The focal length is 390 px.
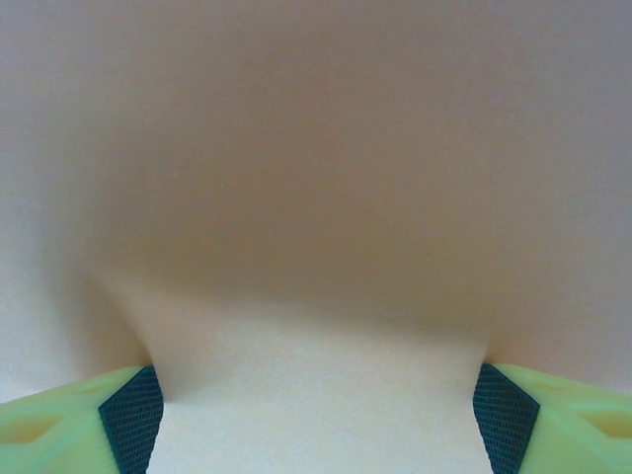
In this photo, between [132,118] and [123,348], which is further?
[123,348]

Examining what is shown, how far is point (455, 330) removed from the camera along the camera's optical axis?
85 millimetres

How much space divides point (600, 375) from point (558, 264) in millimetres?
37

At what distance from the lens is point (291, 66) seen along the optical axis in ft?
0.199

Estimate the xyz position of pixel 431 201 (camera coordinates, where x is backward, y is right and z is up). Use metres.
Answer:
(-0.071, 0.022, 0.007)

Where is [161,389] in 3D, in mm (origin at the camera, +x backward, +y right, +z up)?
(-94, -37, -37)

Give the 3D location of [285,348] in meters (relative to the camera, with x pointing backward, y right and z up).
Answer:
(-0.087, -0.006, -0.025)

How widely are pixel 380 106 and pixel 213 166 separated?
3.0cm

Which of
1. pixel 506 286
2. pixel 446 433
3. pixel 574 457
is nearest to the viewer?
pixel 574 457

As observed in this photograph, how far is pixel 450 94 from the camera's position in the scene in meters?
0.062

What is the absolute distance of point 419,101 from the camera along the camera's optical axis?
0.206ft

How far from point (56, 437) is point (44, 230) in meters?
0.037

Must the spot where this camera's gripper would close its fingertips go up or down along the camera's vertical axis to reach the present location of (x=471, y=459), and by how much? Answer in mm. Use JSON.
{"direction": "down", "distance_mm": 26}

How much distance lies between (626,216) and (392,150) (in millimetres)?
47

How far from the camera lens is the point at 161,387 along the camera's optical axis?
0.307 ft

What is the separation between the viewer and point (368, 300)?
8.1cm

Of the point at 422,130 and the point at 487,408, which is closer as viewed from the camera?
the point at 422,130

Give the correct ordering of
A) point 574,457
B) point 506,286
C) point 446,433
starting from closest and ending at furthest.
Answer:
1. point 574,457
2. point 506,286
3. point 446,433

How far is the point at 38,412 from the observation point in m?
0.070

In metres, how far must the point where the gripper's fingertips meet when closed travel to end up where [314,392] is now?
0.003

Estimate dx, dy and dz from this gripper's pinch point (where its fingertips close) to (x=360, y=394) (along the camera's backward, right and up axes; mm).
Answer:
(-2, 11, -3)

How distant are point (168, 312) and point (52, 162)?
36 millimetres

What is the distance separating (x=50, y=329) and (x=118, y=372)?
0.059 feet

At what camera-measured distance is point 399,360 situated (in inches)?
3.51

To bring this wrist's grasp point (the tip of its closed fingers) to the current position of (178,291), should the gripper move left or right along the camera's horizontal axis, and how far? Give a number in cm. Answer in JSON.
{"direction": "left", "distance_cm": 2.9}

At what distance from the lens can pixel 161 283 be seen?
8.0 centimetres

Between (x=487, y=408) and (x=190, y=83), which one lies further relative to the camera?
(x=487, y=408)
